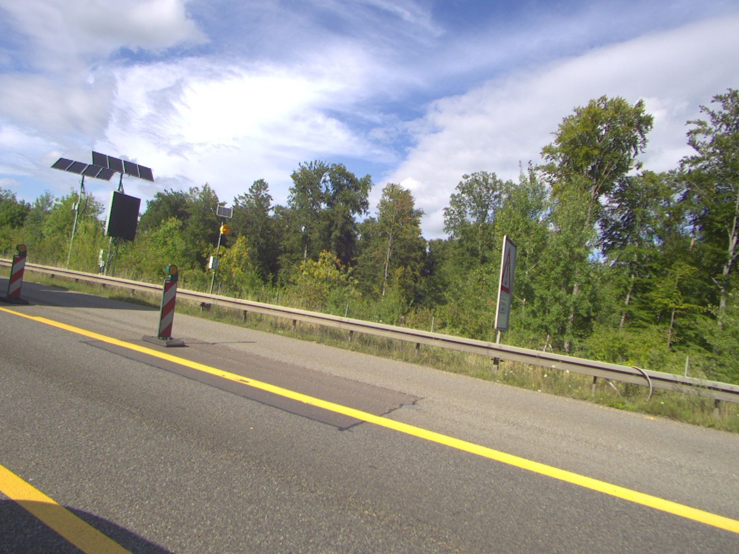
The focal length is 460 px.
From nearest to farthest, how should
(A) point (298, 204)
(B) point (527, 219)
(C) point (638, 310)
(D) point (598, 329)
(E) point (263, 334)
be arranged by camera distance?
1. (E) point (263, 334)
2. (D) point (598, 329)
3. (B) point (527, 219)
4. (C) point (638, 310)
5. (A) point (298, 204)

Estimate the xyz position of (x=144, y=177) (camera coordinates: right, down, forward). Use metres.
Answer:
(-11.20, -4.74, 22.35)

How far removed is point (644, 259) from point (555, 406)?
57.3 m

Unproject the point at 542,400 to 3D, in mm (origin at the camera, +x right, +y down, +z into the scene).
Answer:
(3097, 2135, 8260)

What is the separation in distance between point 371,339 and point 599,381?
5662 mm

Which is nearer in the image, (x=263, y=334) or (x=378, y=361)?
(x=378, y=361)

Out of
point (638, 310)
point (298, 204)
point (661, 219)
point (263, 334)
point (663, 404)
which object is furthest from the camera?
point (298, 204)

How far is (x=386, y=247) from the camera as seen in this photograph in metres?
66.3

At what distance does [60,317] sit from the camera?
398 inches

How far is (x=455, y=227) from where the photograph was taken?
71.4 meters

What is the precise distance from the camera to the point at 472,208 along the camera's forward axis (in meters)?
68.5

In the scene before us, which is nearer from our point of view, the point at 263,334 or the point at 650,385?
the point at 650,385

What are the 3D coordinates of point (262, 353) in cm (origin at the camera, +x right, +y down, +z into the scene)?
(-218, 149, 913)

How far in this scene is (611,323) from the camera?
71.8 feet

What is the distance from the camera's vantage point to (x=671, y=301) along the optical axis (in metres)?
47.6

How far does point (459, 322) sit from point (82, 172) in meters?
21.1

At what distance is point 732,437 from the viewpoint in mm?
7273

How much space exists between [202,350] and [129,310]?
258 inches

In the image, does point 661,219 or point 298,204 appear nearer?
point 661,219

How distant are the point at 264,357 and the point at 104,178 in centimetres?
2052

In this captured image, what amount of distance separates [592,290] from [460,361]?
12.2 m

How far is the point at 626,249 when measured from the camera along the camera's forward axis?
5616cm

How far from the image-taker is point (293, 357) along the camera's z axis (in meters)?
9.03
